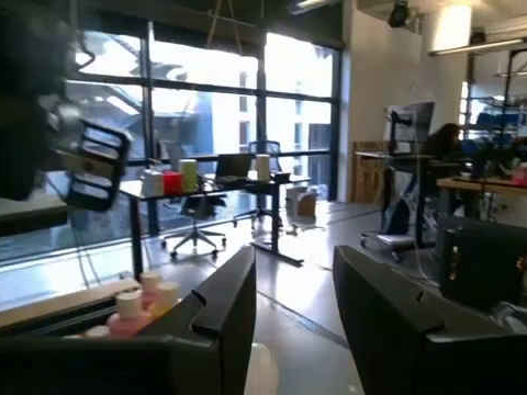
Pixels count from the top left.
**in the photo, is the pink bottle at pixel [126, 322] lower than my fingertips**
Yes

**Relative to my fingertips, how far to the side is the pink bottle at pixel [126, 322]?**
6.9 inches left

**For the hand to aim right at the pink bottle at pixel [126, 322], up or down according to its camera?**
Down

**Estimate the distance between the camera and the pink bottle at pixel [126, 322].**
16.2 inches

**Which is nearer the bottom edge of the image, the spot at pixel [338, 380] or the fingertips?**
The spot at pixel [338, 380]

